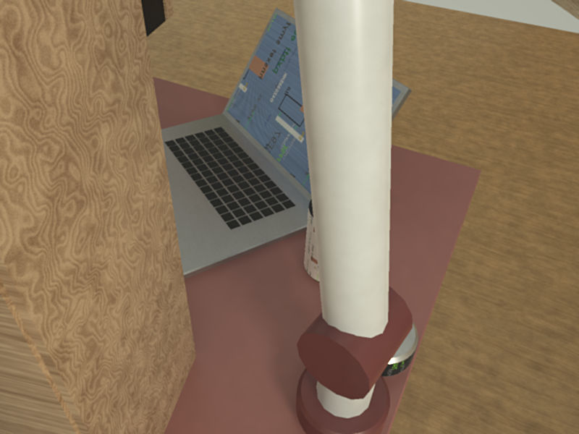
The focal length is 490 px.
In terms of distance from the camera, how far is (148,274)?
391mm

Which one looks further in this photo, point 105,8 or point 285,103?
point 285,103

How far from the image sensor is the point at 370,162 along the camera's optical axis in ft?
1.011

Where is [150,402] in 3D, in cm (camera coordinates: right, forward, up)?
(-12.6, 44.4, -16.8)

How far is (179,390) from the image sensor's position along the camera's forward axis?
1.722 ft

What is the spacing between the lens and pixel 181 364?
0.517 m

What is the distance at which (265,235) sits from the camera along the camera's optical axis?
2.315 ft

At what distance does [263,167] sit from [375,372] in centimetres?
49.4

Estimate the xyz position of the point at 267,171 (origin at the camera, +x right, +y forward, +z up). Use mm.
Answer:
(-37, 822, 76)

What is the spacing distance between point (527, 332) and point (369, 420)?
1488 mm

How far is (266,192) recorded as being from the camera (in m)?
0.779

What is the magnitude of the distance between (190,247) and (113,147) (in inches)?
15.24

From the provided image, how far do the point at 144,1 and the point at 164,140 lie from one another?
0.540m

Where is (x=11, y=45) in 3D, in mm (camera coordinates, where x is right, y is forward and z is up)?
(-117, 208, 73)

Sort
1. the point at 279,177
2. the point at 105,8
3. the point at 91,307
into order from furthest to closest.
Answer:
1. the point at 279,177
2. the point at 91,307
3. the point at 105,8

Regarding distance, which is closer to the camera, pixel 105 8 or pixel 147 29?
pixel 105 8

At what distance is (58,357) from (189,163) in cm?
57.5

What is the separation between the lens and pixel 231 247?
26.94 inches

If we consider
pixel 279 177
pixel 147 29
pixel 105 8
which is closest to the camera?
pixel 105 8

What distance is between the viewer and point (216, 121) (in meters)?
0.939

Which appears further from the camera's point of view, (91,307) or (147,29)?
(147,29)

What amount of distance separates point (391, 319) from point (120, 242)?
0.229 metres

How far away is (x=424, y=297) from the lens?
0.645m
